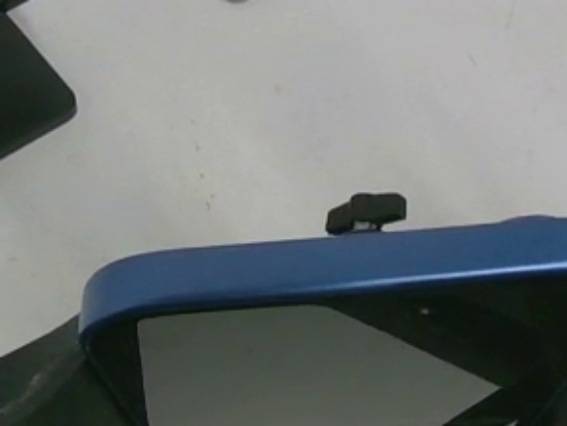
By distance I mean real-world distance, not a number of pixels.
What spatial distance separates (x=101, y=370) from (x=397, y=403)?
1.85 inches

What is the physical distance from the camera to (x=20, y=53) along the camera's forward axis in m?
0.378

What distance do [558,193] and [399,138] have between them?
0.310 feet

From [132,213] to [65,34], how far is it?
0.103 meters

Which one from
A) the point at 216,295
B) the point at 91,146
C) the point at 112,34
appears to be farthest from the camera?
the point at 112,34

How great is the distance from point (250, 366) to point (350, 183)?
0.286 meters

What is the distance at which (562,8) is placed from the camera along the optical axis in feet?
1.533

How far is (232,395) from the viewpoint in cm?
11.7

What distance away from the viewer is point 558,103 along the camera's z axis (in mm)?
436

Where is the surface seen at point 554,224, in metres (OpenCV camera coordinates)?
(0.034, 0.002, 0.095)

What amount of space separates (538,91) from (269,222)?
18.5 centimetres

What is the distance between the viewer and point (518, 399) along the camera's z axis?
0.126 meters

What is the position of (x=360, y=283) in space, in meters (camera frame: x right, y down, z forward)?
(0.009, 0.008, 0.092)

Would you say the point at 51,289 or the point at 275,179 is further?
the point at 275,179

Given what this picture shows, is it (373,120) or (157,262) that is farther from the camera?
(373,120)

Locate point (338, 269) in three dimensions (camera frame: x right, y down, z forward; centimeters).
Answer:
(0.7, 0.7, 9.3)

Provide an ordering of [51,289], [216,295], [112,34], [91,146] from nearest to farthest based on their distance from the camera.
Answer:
[216,295], [51,289], [91,146], [112,34]

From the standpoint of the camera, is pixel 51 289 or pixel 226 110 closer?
pixel 51 289

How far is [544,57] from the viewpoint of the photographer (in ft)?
1.470

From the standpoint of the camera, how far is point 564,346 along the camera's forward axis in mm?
110

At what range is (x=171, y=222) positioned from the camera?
36.5 centimetres

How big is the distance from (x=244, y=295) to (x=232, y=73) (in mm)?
321

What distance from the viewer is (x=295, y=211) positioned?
0.378 meters
